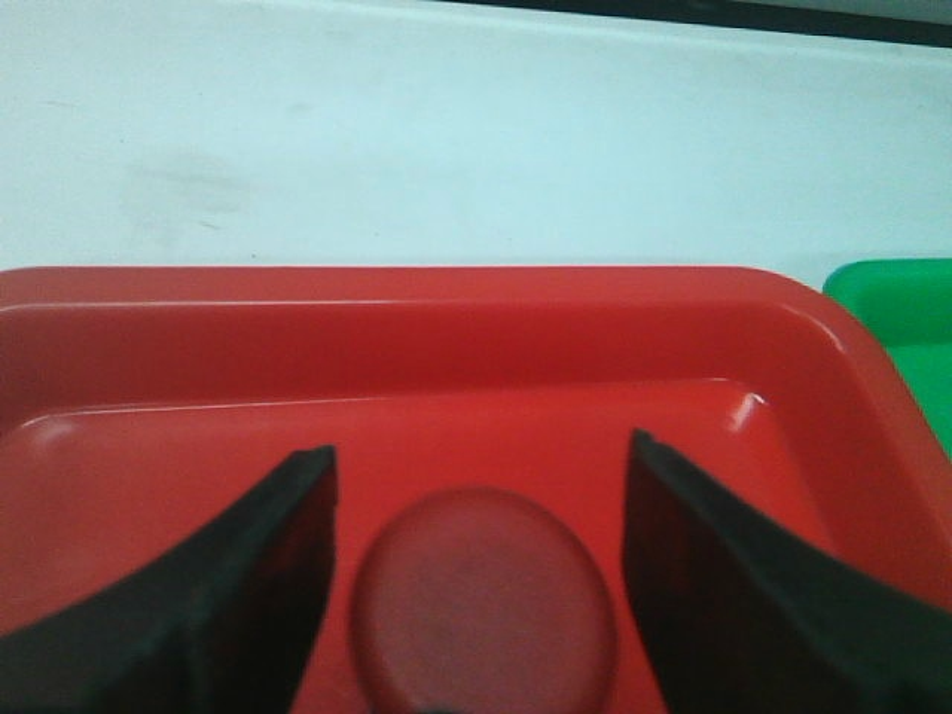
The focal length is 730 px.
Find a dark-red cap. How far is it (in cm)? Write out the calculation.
Position in the image: (485, 618)
Opposite edges: (353, 600), (610, 600)
Size in the image = 610 − 353 = 257 px
Real size ≈ 4.0 cm
Depth = focal length × real size / size in the image = 730 × 4.0 / 257 = 11.4 cm
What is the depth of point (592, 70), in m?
0.34
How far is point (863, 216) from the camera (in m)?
0.31
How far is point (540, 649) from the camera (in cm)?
10.5
